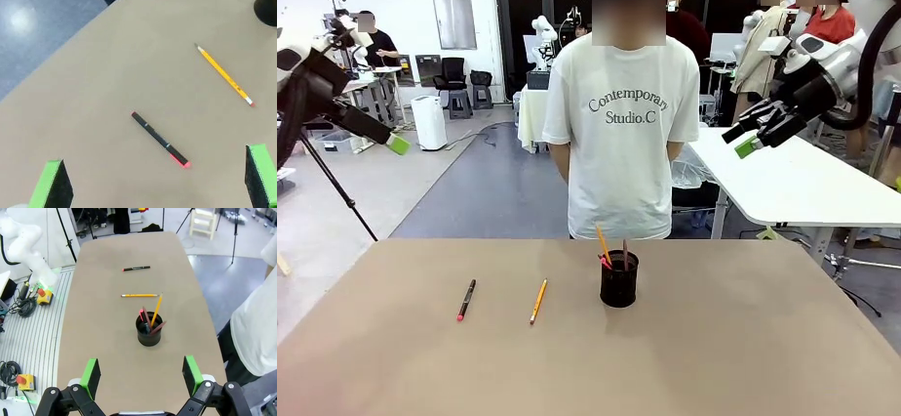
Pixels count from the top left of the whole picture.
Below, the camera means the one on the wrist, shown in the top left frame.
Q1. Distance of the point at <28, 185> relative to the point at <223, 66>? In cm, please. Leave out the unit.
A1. 42.1

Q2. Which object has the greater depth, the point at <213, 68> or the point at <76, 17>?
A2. point at <76, 17>

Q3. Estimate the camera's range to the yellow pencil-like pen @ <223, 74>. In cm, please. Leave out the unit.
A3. 57.5

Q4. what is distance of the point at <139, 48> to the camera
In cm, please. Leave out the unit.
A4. 61.7

